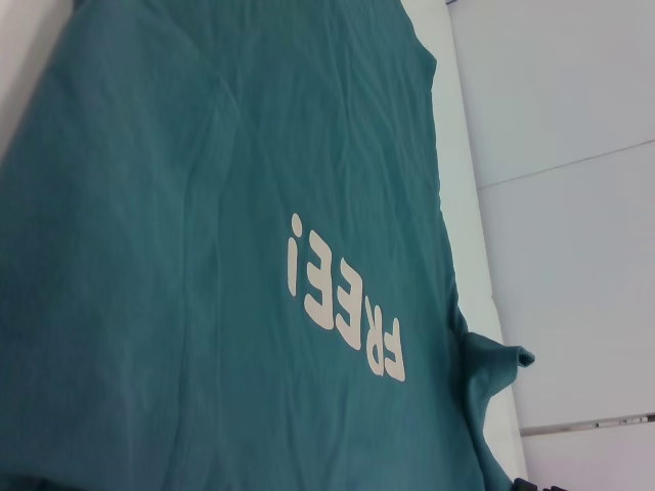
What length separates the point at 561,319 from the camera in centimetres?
86.2

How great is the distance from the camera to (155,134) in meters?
0.227

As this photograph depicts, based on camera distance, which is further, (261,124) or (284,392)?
(261,124)

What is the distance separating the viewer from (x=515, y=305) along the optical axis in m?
0.899

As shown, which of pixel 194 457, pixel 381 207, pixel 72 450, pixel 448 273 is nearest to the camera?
pixel 72 450

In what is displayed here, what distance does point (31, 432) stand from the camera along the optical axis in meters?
0.137

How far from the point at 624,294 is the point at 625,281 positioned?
0.017 meters

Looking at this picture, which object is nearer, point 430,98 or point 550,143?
point 430,98

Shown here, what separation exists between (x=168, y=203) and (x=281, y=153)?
0.126 metres

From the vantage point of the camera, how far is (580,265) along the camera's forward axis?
2.868ft

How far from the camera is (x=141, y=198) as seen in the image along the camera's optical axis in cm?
20.6

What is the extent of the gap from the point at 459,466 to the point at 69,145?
0.429 m

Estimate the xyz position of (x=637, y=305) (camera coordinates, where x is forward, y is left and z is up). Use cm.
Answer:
(82.3, -41.3, -7.3)

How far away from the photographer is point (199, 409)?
0.689ft

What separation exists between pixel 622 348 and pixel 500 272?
190 mm

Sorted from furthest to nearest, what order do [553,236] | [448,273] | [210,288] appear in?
[553,236] → [448,273] → [210,288]

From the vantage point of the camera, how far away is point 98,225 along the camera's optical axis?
176 millimetres

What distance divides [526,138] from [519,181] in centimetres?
7.3

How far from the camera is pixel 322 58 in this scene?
1.448 feet

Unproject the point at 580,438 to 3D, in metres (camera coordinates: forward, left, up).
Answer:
(0.803, -0.331, -0.241)

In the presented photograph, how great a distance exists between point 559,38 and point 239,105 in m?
0.857

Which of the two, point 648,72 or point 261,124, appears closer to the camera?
point 261,124

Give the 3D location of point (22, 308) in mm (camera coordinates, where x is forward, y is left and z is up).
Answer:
(147, 70, -14)
